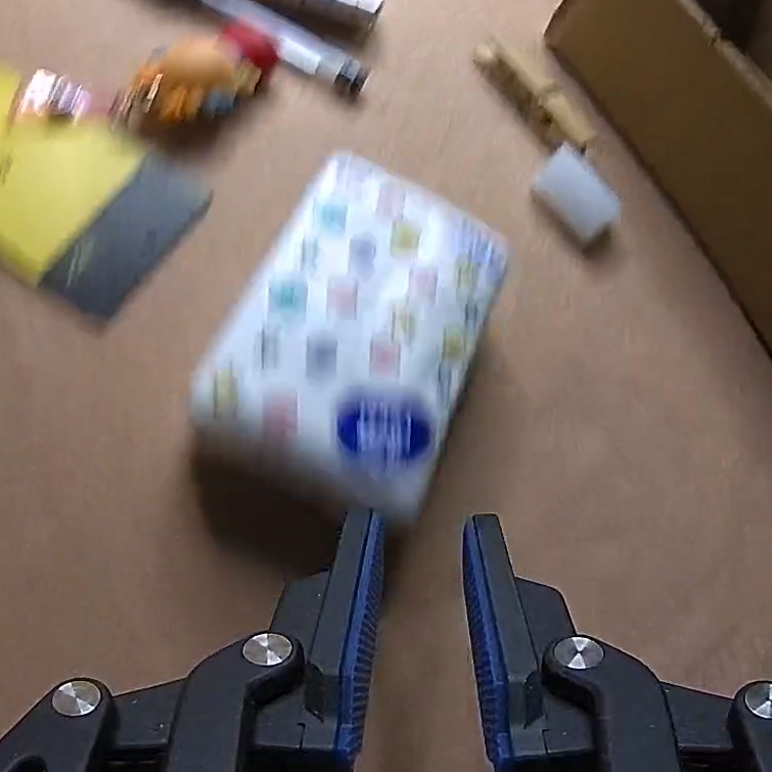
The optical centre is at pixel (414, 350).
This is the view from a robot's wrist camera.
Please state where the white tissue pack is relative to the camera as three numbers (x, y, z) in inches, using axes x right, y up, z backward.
(-0.7, -0.2, -5.1)
